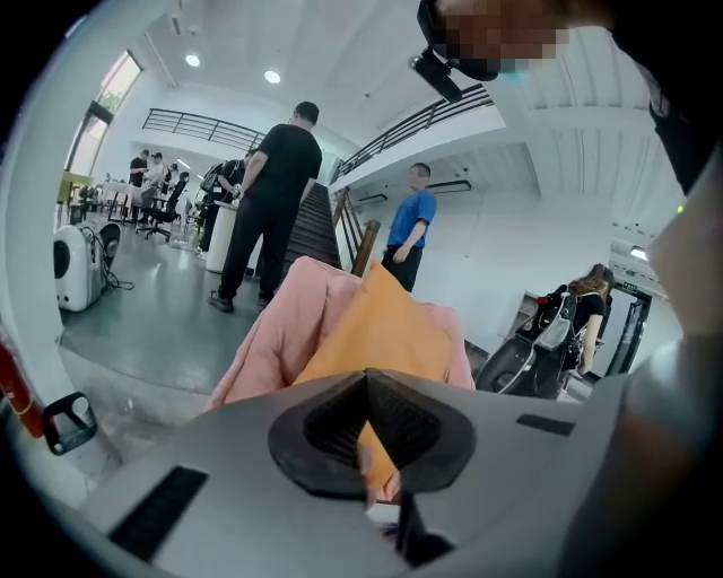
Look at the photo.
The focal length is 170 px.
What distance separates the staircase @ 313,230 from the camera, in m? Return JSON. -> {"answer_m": 3.39}
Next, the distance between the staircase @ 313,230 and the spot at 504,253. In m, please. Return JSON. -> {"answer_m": 3.42}
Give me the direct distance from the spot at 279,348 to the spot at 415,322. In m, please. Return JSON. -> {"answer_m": 0.33}
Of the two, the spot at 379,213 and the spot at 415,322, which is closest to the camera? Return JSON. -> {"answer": "spot at 415,322"}
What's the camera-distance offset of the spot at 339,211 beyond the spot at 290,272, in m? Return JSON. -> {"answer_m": 3.57}
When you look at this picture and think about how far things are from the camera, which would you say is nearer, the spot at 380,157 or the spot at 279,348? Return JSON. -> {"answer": "spot at 279,348"}
